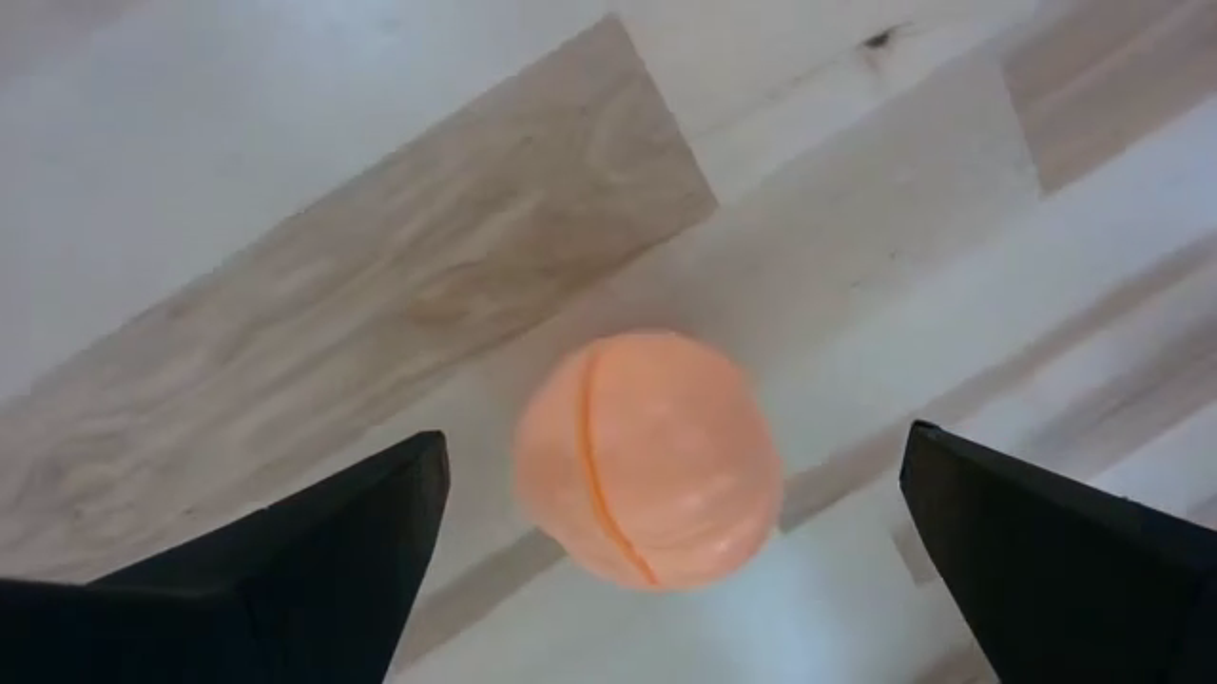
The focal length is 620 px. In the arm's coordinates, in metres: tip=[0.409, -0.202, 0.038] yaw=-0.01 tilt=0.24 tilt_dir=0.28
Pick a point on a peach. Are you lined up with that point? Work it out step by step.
Peach: at (647, 458)
Spot straight below the gripper: (671, 455)
Offset right in the image ≈ -0.005 m
Offset up in the image ≈ 0.001 m
Image right, in the arm's axes = (cos(yaw), sin(yaw)) = (cos(-0.01), sin(-0.01)) = (1.000, -0.010)
Image up, in the arm's axes = (-sin(yaw), cos(yaw)) = (0.010, 1.000)
Move = offset right * image right + offset up * image up = -0.005 * (1.000, -0.010) + 0.001 * (0.010, 1.000) = (-0.005, 0.001) m
Target = tip + move = (0.409, -0.202) + (-0.005, 0.001) = (0.404, -0.201) m
Length of the move = sqrt((-0.005)^2 + 0.001^2) = 0.005 m
Lined up (within 0.02 m)? 0.005 < 0.02, so yes
